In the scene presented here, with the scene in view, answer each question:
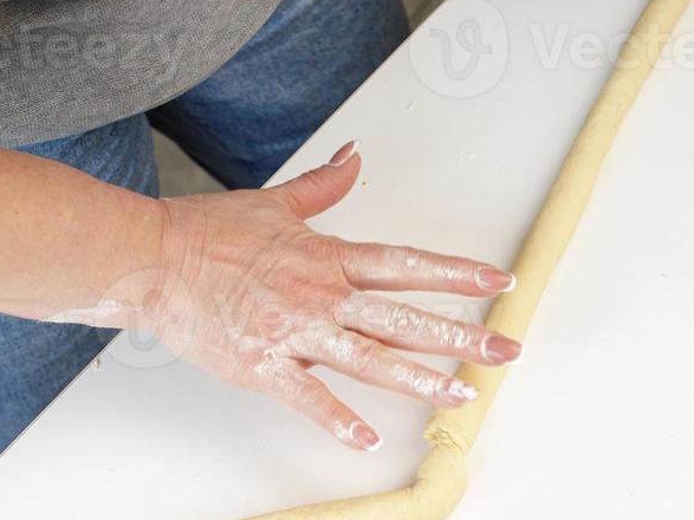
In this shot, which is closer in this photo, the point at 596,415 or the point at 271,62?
the point at 596,415

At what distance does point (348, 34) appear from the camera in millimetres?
1221

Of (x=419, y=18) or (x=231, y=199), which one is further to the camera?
(x=419, y=18)

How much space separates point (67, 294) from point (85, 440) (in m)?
0.15

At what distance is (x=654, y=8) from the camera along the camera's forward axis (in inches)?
41.6

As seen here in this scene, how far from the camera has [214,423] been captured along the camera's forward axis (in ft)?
3.10

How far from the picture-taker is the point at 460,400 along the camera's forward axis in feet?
2.78

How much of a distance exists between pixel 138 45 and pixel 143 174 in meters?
0.22

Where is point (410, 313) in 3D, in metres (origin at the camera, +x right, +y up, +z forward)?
(0.04, -0.04, 0.87)

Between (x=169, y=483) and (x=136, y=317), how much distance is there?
0.13 m

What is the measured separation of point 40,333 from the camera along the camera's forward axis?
1.13 meters

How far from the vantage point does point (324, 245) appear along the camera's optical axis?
0.91m

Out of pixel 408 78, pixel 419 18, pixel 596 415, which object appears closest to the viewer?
pixel 596 415

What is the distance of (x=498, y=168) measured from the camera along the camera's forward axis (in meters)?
1.02

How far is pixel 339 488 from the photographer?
89 cm

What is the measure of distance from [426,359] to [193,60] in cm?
31

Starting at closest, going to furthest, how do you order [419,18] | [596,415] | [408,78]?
1. [596,415]
2. [408,78]
3. [419,18]

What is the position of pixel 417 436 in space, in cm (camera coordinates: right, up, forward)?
(5, -13, 90)

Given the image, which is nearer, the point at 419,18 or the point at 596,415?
the point at 596,415

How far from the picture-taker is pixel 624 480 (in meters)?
0.86

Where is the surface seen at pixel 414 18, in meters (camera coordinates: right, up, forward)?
(0.12, 0.43, 2.29)

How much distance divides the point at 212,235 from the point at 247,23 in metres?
0.24

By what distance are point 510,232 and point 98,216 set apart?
316 mm
